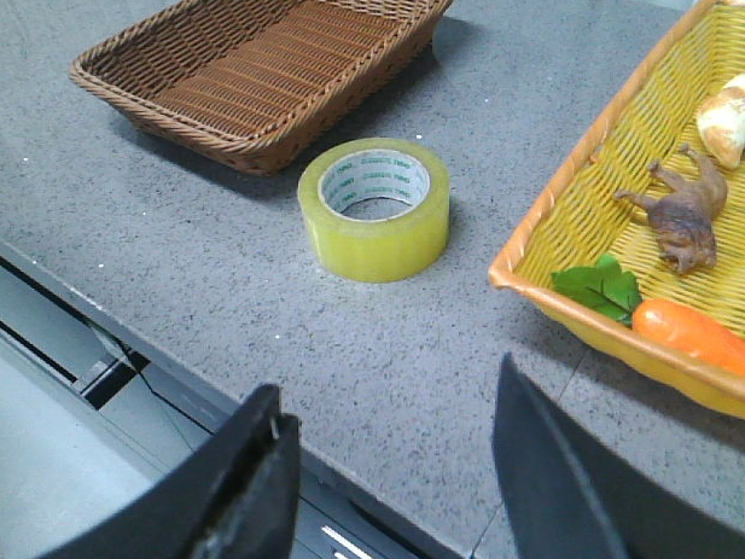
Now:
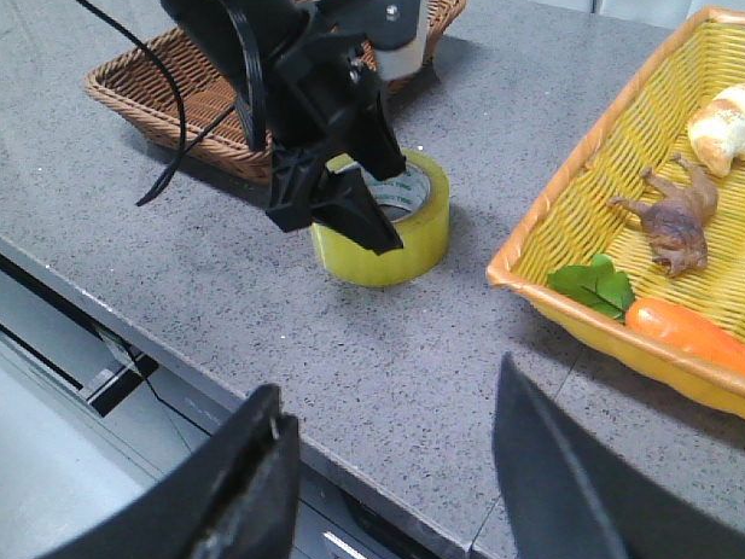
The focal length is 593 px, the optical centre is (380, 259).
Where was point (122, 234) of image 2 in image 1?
[111, 228]
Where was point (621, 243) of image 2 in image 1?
[626, 238]
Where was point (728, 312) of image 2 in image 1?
[737, 311]
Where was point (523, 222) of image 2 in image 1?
[526, 220]
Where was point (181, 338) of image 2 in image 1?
[173, 338]
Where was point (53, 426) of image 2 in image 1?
[51, 412]
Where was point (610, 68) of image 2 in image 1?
[615, 51]
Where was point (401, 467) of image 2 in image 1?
[400, 473]
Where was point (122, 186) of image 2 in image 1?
[111, 177]
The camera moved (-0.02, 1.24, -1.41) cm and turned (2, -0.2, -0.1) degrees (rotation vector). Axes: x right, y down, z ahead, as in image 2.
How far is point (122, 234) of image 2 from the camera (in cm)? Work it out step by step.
In image 1: (111, 228)
Lens distortion: small
With the camera's turn undone = (111, 228) rotated by (-2, 0.2, 0.1) degrees = (114, 248)
Disparity in y = 248 - 234 = 14 px
Pixels from centre = 248 - 259 = -11 px
Depth = (focal length · move down - pixels from centre · move ahead) / disparity = (593 · 1.24 - (-11) · (-1.41)) / 14 = (735.32 - 15.51) / 14 = 719.81 / 14 = 51.4 cm
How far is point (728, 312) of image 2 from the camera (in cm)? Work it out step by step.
In image 1: (737, 311)
Lens distortion: small
With the camera's turn undone = (737, 311) rotated by (-2, 0.2, 0.1) degrees = (741, 333)
Disparity in y = 333 - 312 = 21 px
Pixels from centre = 333 - 259 = 74 px
Depth = (focal length · move down - pixels from centre · move ahead) / disparity = (593 · 1.24 - 74 · (-1.41)) / 21 = (735.32 - (-104.34)) / 21 = 839.66 / 21 = 40.0 cm
